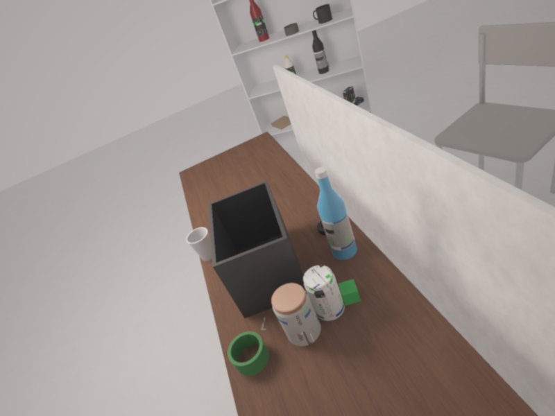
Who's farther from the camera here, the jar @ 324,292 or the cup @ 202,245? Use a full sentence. Comparing how far the jar @ 324,292 and the cup @ 202,245 are from the camera, the farther is the cup.
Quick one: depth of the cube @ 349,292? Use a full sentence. In this image, the depth of the cube @ 349,292 is roughly 93.9 centimeters.
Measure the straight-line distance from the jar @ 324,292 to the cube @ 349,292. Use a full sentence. Measured point to point, the jar @ 324,292 and the cube @ 349,292 are 10.1 centimeters apart.
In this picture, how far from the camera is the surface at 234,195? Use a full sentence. The distance between the camera and the surface at 234,195 comes out to 114.7 centimeters.
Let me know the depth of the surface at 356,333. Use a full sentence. The surface at 356,333 is at a depth of 89.0 centimeters.
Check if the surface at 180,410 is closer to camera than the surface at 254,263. no
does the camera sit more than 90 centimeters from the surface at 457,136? yes
